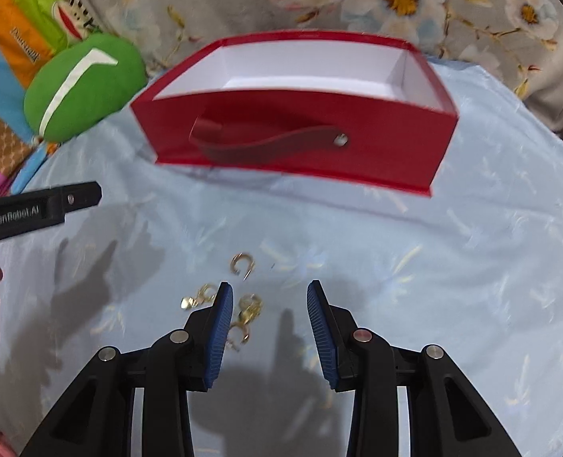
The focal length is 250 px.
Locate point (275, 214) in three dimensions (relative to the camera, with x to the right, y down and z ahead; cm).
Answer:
(-0.5, -1.2, 21.5)

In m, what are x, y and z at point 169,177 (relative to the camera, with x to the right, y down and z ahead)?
(-0.129, -0.059, 0.262)

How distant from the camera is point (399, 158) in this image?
196mm

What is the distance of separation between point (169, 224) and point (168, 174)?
0.080 meters

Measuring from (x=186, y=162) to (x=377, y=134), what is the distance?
0.700ft

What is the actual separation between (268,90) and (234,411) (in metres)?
0.233

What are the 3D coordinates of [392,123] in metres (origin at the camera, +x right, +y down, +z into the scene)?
(0.089, -0.083, 0.170)

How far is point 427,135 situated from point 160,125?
0.863 ft

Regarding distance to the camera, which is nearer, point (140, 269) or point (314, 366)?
point (314, 366)

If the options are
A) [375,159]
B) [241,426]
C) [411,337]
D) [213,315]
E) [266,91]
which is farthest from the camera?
[375,159]

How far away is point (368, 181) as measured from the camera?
22.9 centimetres

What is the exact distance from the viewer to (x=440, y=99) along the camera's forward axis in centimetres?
17.9

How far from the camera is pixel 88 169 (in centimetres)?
31.1

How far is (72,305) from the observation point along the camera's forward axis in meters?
0.172

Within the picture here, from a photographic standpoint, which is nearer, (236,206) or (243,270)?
(243,270)

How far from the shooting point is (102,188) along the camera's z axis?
27.2 centimetres

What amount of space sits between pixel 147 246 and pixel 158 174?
0.105 metres

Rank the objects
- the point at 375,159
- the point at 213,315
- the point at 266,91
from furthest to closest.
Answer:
1. the point at 375,159
2. the point at 266,91
3. the point at 213,315

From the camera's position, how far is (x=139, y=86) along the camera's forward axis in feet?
1.642

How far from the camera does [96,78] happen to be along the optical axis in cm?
40.2

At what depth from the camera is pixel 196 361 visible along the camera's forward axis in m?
0.067

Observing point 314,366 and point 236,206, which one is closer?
point 314,366

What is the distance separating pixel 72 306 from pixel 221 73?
1.401 feet
